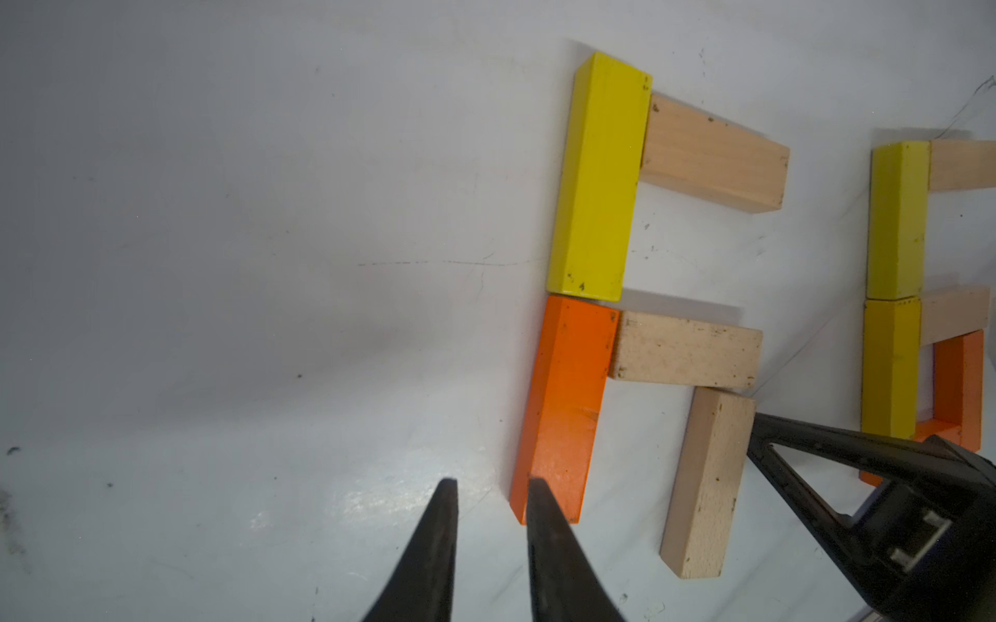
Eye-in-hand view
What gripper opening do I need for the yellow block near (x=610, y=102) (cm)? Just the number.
3
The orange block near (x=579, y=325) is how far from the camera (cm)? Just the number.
14
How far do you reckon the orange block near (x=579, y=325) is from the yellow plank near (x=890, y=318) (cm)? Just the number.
22
